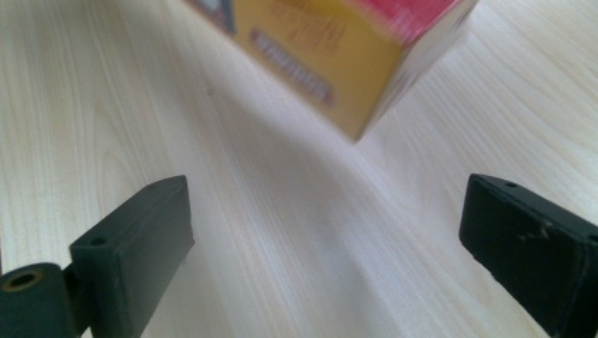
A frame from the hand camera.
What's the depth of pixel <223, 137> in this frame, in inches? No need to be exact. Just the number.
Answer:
8
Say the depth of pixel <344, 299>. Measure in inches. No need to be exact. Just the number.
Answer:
7
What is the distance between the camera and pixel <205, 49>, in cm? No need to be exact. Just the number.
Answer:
25
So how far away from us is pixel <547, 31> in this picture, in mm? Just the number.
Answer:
249
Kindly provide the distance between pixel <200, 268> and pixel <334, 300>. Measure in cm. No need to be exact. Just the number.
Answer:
8
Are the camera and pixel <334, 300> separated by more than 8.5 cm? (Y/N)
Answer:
Y
